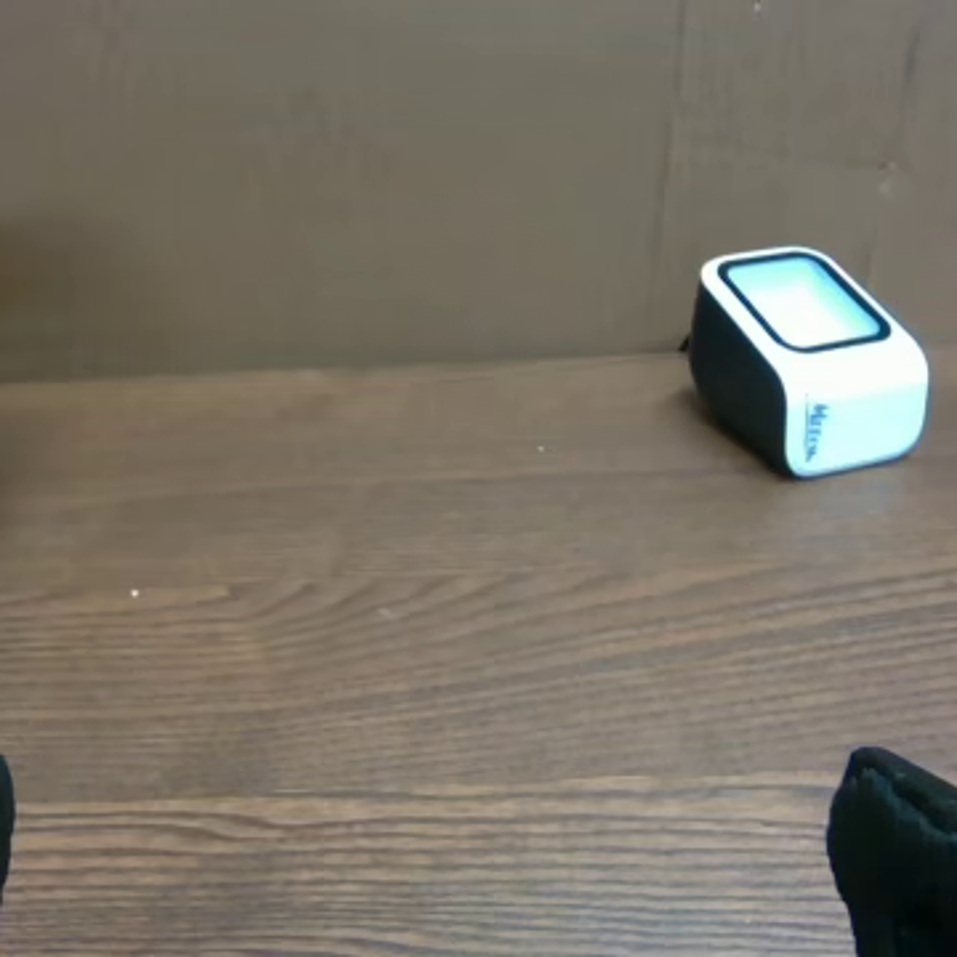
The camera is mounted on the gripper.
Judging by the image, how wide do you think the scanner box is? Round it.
15 cm
